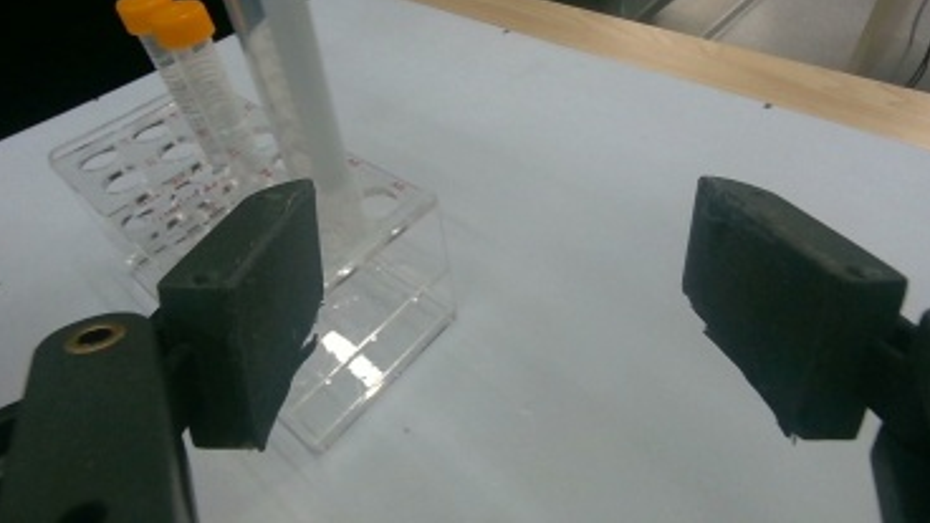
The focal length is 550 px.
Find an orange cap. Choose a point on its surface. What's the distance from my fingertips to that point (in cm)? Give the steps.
Where the fingertips would meet: at (508, 261), depth ≈ 11.2 cm
Orange cap: at (180, 21), depth ≈ 20.2 cm
Forward = object depth − fingertip depth = 20.2 − 11.2 = 9.0 cm
Right of the fingertips ≈ -11.4 cm
Down from the fingertips ≈ -8.2 cm
Total distance = √(forward² + right² + down²) = √(9.0² + (-11.4)² + (-8.2)²) = 16.7 cm
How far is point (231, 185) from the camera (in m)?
0.212
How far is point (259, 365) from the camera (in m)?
0.075
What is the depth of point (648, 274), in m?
0.249
